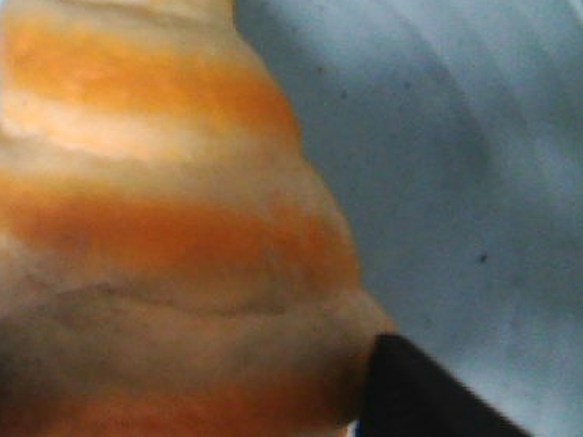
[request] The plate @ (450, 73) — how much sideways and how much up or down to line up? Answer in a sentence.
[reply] Centering the claw on the plate means moving it 5.6 cm to the right and 3.8 cm up.
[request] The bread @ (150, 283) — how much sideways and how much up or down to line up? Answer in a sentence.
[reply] Centering the claw on the bread means moving it 0.5 cm to the left and 1.9 cm up.
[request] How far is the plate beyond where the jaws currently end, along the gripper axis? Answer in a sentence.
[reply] Depth-wise, along the approach, the plate lies in front of the fingers by 5.8 cm.
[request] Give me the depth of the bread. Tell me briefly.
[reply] The bread appears at a camera distance of 11.2 cm.
